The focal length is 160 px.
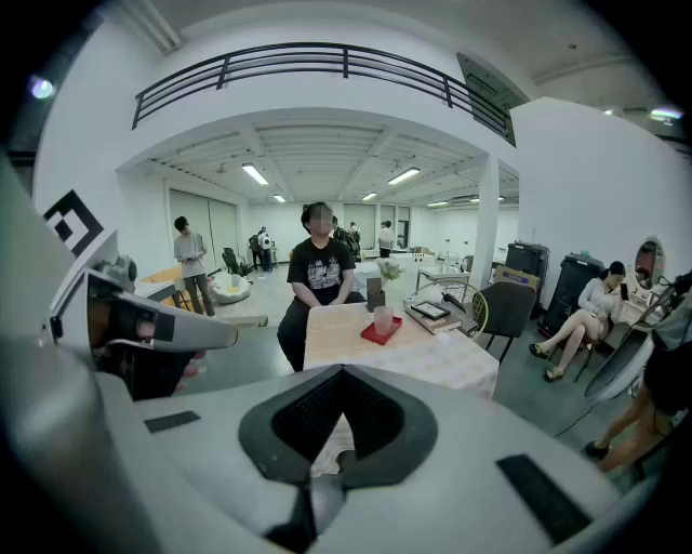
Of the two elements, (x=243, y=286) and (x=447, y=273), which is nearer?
(x=447, y=273)

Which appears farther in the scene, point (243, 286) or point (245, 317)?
point (243, 286)

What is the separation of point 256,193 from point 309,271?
4878 mm

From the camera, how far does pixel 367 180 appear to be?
4.046 metres

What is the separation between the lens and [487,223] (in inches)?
76.63

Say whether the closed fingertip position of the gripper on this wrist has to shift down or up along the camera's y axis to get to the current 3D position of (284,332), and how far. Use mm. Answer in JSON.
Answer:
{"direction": "down", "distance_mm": 238}

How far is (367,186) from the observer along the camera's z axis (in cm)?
456.9

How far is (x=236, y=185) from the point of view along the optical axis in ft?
11.420

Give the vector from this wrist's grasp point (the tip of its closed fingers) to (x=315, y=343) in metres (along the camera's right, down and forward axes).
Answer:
(-0.108, 0.171, 0.457)

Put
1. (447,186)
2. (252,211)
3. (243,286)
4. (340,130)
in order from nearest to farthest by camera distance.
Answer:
(340,130) → (243,286) → (447,186) → (252,211)

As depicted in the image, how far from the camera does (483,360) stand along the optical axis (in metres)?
0.409

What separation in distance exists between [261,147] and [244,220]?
344.5 cm

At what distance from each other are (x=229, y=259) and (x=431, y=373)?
163.92 inches

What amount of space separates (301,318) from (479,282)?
2.640m

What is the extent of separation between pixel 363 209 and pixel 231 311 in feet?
15.286

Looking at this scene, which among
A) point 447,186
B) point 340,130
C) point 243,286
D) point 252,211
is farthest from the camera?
point 252,211

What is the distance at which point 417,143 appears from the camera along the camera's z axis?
6.914 feet

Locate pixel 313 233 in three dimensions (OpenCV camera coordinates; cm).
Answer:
(-23.7, -33.8, 109.8)

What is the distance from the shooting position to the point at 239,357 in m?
1.356

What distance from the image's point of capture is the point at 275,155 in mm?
2383

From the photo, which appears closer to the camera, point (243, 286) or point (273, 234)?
point (243, 286)

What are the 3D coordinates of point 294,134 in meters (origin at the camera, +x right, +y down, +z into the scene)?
(-0.774, -2.174, 1.867)

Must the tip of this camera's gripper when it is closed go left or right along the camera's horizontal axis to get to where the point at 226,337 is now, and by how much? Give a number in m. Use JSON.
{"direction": "left", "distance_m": 0.100}

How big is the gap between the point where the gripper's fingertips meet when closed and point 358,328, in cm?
57.0

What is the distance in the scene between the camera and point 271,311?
2607 millimetres

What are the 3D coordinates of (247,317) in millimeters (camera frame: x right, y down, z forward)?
(-1519, 547, 2225)

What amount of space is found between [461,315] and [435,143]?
2.847 m
